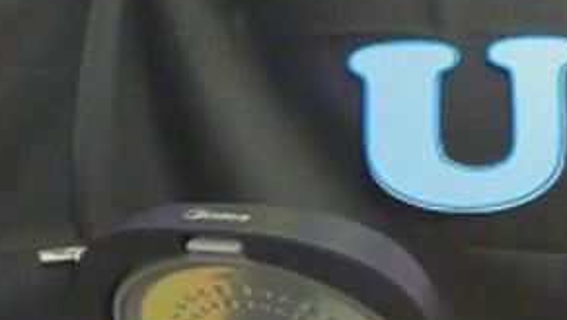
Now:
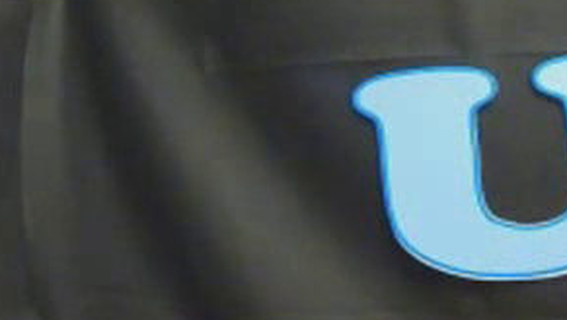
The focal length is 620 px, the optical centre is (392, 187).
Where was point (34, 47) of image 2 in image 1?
[96, 8]
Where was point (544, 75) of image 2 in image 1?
[496, 50]
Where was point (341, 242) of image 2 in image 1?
[326, 175]
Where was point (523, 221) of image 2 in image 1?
[469, 165]
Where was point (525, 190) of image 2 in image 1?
[473, 140]
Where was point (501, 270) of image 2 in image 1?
[449, 203]
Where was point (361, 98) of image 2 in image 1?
[354, 62]
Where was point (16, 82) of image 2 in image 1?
[78, 33]
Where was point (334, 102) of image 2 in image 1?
[332, 64]
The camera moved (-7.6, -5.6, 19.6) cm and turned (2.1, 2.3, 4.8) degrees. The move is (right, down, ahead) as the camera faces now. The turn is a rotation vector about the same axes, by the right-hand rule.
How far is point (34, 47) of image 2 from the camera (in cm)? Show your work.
Match in image 1: (96, 8)
Lens distortion: too large to triangulate
Depth ≈ 84.8 cm
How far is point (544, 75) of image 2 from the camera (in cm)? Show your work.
Match in image 1: (496, 50)
Lens distortion: too large to triangulate
Depth ≈ 66.5 cm
